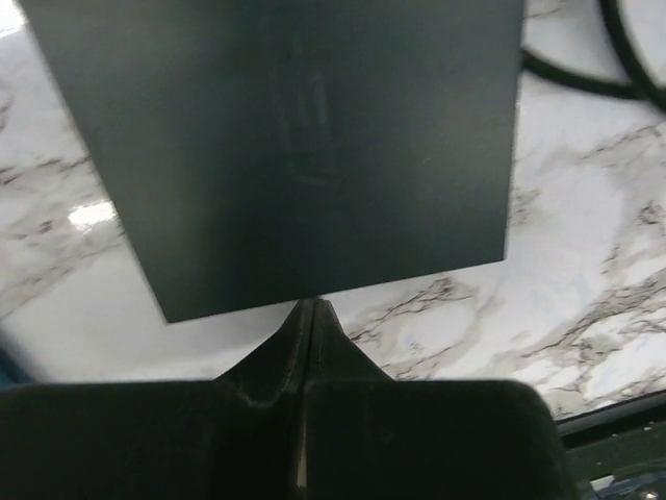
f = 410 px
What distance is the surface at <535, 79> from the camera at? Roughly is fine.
Around 12 centimetres.
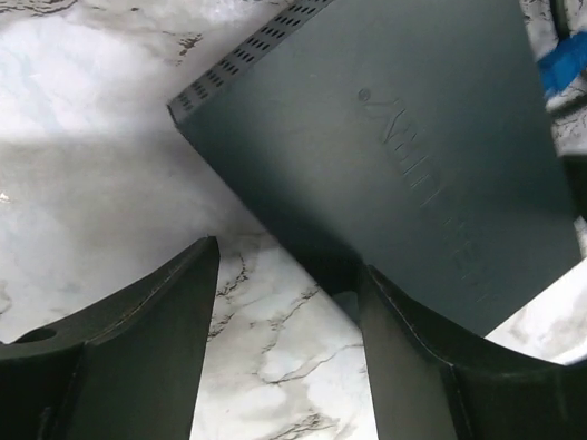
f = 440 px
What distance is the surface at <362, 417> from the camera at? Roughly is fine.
Around 23 centimetres.
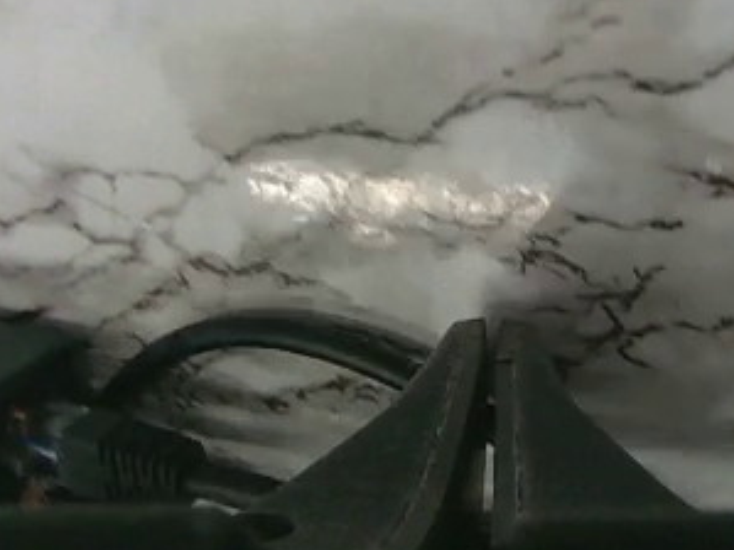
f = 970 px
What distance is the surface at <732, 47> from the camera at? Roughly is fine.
Around 12 centimetres.
